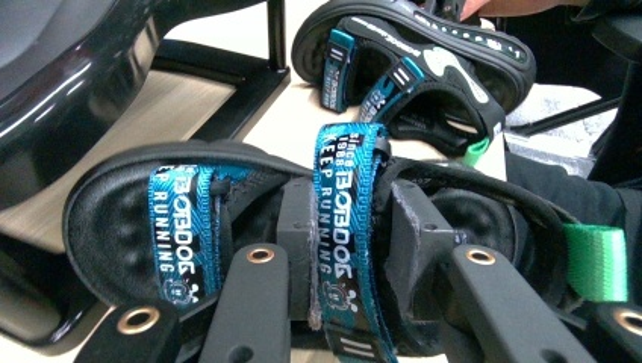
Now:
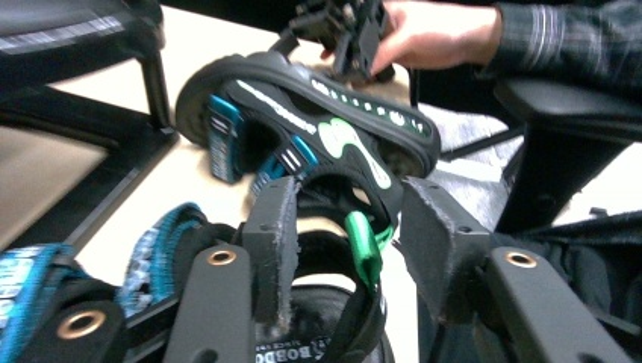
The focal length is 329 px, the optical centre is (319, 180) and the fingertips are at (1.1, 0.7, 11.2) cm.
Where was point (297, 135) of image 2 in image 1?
[405, 57]
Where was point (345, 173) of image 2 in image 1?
[447, 89]
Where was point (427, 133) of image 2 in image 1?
[524, 59]
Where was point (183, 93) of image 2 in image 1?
[301, 31]
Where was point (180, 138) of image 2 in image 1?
[291, 79]
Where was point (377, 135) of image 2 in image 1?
[475, 60]
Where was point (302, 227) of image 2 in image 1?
[400, 147]
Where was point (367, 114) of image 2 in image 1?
[465, 41]
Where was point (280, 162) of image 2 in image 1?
[391, 79]
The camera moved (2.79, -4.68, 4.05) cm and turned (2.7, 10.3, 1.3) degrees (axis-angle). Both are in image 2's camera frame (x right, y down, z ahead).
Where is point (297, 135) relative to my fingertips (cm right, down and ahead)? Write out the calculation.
Same point in image 1: (405, 57)
Lens distortion: small
With the camera's turn undone = (405, 57) rotated by (-2.7, -10.3, -1.3) degrees = (341, 76)
Shift in y = 76 - 135 = -59 px
Pixels from centre = 76 - 180 = -104 px
Depth = (focal length · move down - pixels from centre · move ahead) / shift = (329 · (-4.68) - (-104) · 4.05) / (-59) = (-1539.72 - (-421.2)) / (-59) = -1118.52 / (-59) = 19.0 cm
Right of the camera = (x - centre x) · depth / focal length = (297 - 319) · 19.0 / 329 = -1.3 cm
Down from the camera = (y - centre y) · depth / focal length = (135 - 180) · 19.0 / 329 = -2.6 cm
From the fingertips = (right, down, depth) - fingertips = (-1.3, -2.6, 19.0) - (1.1, 0.7, 11.2) = (-2.4, -3.3, 7.8) cm
Between the fingers? no
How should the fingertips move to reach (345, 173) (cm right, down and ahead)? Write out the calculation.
Same point in image 1: (447, 89)
Lens distortion: small
With the camera's turn undone = (447, 89) rotated by (-2.7, -10.3, -1.3) degrees = (380, 108)
Shift in y = 108 - 173 = -65 px
Pixels from centre = 108 - 180 = -72 px
Depth = (focal length · move down - pixels from centre · move ahead) / shift = (329 · (-4.68) - (-72) · 4.05) / (-65) = (-1539.72 - (-291.6)) / (-65) = -1248.12 / (-65) = 19.2 cm
Right of the camera = (x - centre x) · depth / focal length = (345 - 319) · 19.2 / 329 = 1.5 cm
Down from the camera = (y - centre y) · depth / focal length = (173 - 180) · 19.2 / 329 = -0.4 cm
From the fingertips = (right, down, depth) - fingertips = (1.5, -0.4, 19.2) - (1.1, 0.7, 11.2) = (0.4, -1.1, 8.0) cm
Between the fingers? no
